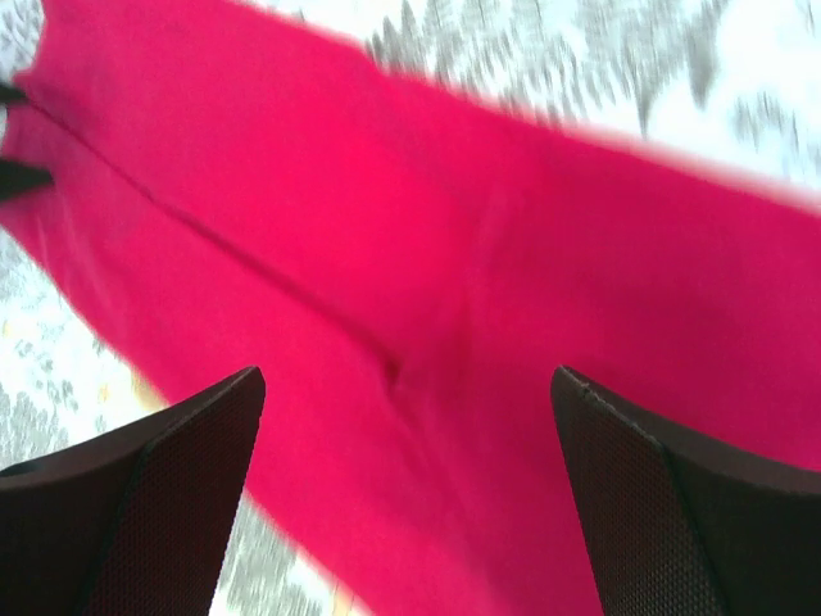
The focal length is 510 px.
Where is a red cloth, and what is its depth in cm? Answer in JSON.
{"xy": [277, 205], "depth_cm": 26.2}
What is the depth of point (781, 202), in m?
0.161
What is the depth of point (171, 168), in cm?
30.5
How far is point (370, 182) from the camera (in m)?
0.234
